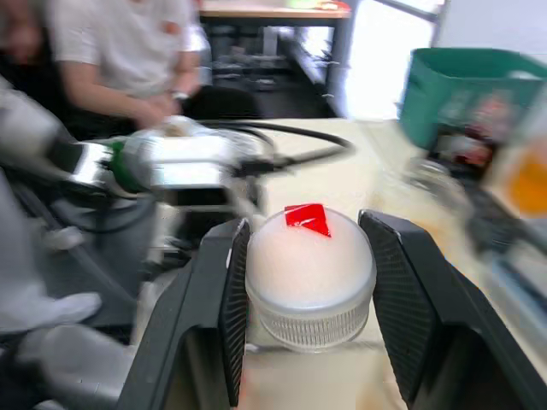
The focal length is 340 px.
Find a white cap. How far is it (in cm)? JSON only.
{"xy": [309, 273], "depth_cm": 8.2}
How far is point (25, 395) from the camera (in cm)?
39.3
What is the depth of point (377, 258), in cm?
8.9
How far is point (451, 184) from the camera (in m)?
0.528
